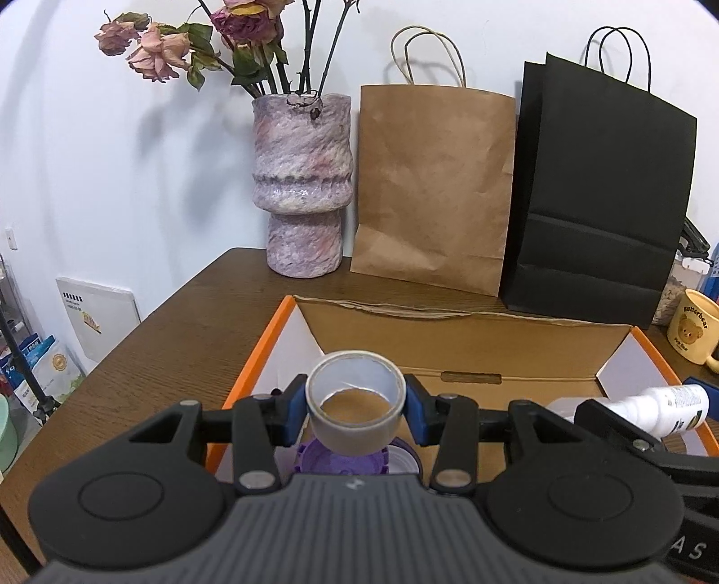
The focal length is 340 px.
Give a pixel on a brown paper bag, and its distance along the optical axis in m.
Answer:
[432,189], 0.412 m

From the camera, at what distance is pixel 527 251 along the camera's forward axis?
0.375 m

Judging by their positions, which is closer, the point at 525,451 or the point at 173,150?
the point at 525,451

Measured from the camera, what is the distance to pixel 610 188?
313 mm

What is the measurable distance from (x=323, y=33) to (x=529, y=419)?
1.752ft

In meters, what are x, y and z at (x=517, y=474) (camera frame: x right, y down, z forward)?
(0.033, 0.036, 0.057)

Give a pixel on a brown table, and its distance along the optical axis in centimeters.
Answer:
[180, 324], 35.5 centimeters

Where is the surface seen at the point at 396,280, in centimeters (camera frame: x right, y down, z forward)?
(5.4, -2.6, 46.7)

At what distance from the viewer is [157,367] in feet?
0.951

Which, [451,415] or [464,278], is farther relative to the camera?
[464,278]

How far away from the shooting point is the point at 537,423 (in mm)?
86

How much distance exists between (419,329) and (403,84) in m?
0.323

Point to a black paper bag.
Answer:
(598, 198)

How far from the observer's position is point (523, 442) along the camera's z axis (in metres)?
0.072

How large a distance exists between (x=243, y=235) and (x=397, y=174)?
30.7 cm

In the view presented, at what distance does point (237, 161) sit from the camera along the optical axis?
51.2 cm

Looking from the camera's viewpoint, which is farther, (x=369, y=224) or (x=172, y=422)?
(x=369, y=224)

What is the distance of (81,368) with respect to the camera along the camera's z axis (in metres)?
1.007

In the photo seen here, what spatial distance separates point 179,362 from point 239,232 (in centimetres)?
33.6

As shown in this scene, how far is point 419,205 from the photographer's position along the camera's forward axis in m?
0.426
